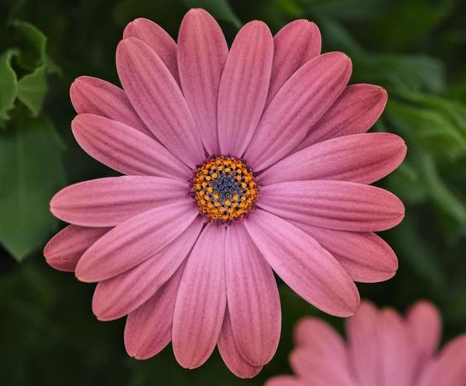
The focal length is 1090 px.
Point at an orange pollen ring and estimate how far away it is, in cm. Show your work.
Location: (224, 189)
Endpoints: (207, 160), (241, 218)
Size in pixels = √((241 - 207)² + (218 - 160)²) = 67 px
Real size ≈ 1.3 cm
Distance from the camera = focal length × real size / size in pixels = 1090 × 1.3 / 67 = 21.1 cm
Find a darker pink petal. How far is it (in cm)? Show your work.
Location: (244, 87)
Endpoints: (230, 154), (258, 21)
Size in pixels = √((258 - 230)² + (154 - 21)²) = 136 px
Real size ≈ 2.4 cm
Distance from the camera = focal length × real size / size in pixels = 1090 × 2.4 / 136 = 19.2 cm
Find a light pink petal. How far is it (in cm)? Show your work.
Location: (341, 160)
Endpoints: (259, 176), (405, 149)
Size in pixels = √((405 - 259)² + (176 - 149)²) = 148 px
Real size ≈ 2.6 cm
Distance from the camera = focal length × real size / size in pixels = 1090 × 2.6 / 148 = 19.1 cm
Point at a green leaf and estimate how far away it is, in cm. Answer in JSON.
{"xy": [33, 89], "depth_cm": 21.0}
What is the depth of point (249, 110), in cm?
19.2
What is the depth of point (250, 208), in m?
0.20
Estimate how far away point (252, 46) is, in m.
0.18
